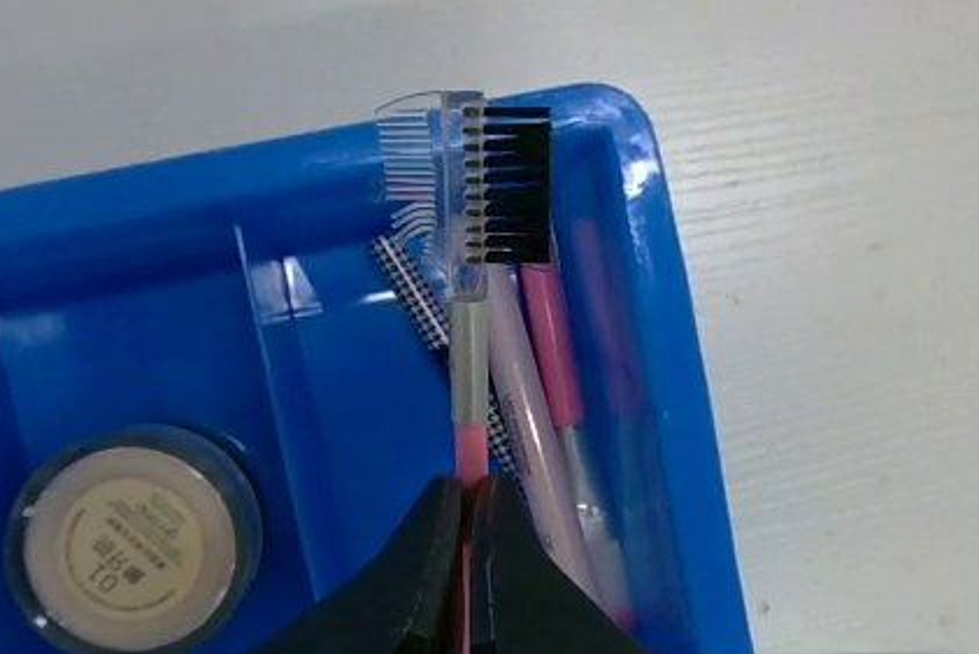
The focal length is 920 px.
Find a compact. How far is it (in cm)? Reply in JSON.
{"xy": [133, 550], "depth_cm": 23.5}
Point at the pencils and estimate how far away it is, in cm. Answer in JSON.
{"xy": [561, 415], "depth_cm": 26.0}
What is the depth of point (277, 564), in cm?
26.6
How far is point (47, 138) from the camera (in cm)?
25.8
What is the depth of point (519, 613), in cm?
8.8
